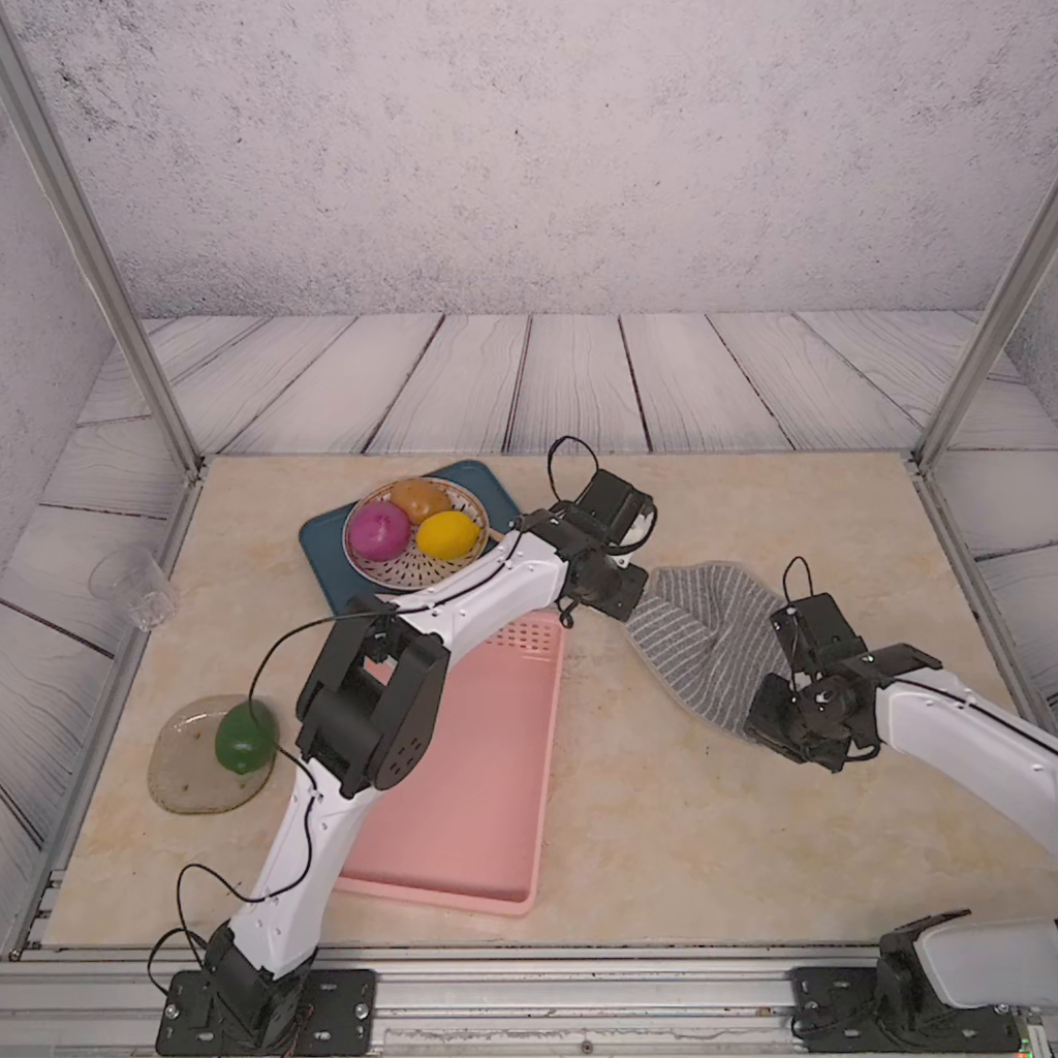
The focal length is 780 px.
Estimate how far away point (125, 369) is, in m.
1.10
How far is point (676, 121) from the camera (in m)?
0.89
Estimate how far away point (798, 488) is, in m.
1.20
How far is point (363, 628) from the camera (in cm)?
58.1
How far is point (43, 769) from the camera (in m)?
0.90
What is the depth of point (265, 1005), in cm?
64.2
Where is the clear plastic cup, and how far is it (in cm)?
(132, 578), 104.8 cm
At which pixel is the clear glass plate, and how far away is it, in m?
(187, 773), 0.895 m
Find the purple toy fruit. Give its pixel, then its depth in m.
(377, 530), 1.057 m
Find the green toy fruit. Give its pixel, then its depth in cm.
(246, 738), 87.3 cm
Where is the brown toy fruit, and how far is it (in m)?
(421, 498), 1.115 m
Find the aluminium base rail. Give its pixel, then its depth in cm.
(350, 1006), 74.6 cm
